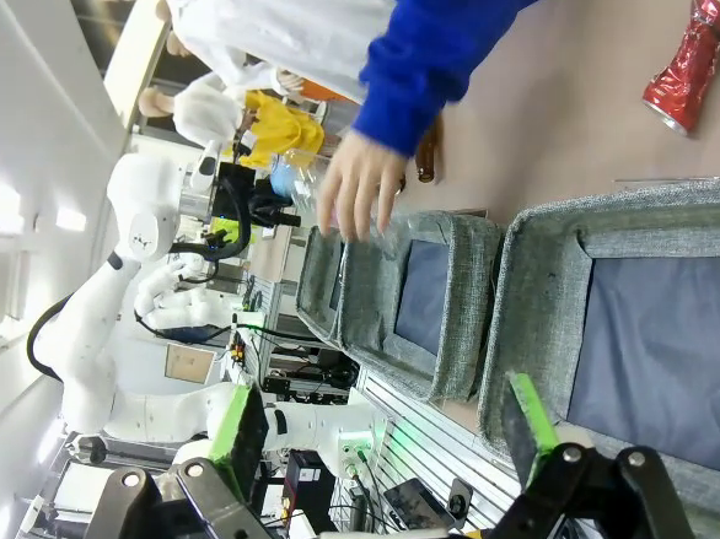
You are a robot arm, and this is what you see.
Operator: What distance separates the spot at pixel (477, 209) from the camera?
Robot: 60.0 cm
Operator: Give me the depth of the spot at pixel (116, 79).
Robot: 443.4 cm
Operator: How far off is the spot at pixel (5, 443) from whoever took this picture?
Robot: 243.4 cm
Operator: Order the spot at pixel (714, 370) and the spot at pixel (37, 32) by distance to the camera: which is closest?
Robot: The spot at pixel (714, 370)
Operator: So how far is the spot at pixel (5, 443) from the spot at pixel (477, 209)?
Robot: 369.6 cm
Operator: From the viewpoint of this shot, is the spot at pixel (573, 68) under 100 cm away?
Robot: Yes
Operator: So how far is the spot at pixel (573, 68) from the spot at pixel (37, 32)?
Robot: 322.7 cm
